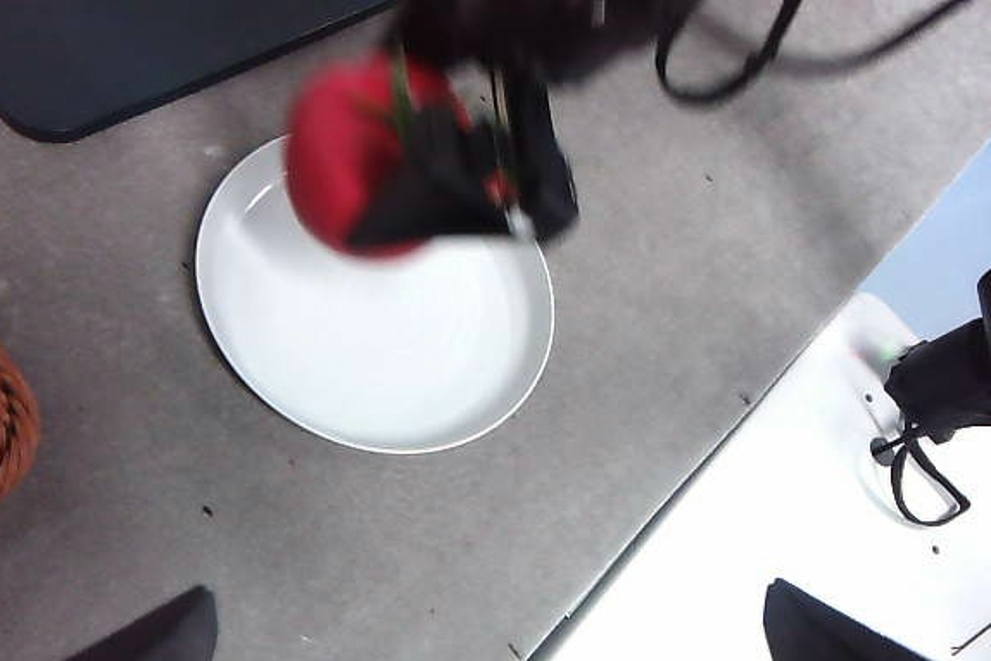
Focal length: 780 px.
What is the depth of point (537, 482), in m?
0.418
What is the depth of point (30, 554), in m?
0.322
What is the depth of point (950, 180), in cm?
64.8
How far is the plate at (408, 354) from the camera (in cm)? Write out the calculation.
Actual size ≈ 18.2 cm
Opposite edges: (198, 244), (534, 384)
Apparent size = √((534 - 198)² + (384 - 244)²) = 364 px
Depth = focal length · actual size / apparent size = 780 · 18.2 / 364 = 39.0 cm
